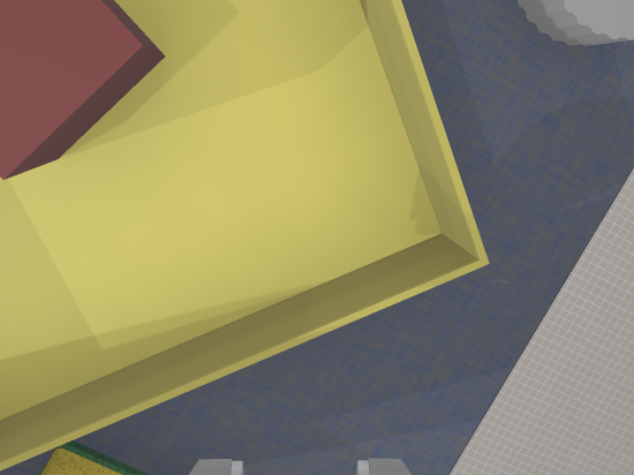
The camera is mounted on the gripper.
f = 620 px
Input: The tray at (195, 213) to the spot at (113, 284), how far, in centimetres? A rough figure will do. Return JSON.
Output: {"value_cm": 4}
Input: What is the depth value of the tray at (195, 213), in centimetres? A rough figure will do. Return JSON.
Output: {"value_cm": 22}
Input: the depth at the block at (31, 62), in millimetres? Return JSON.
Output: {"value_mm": 157}
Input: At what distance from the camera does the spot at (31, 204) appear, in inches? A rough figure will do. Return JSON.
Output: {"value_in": 8}
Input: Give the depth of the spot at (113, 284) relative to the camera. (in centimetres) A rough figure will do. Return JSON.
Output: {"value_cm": 22}
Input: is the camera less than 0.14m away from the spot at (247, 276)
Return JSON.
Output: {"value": false}
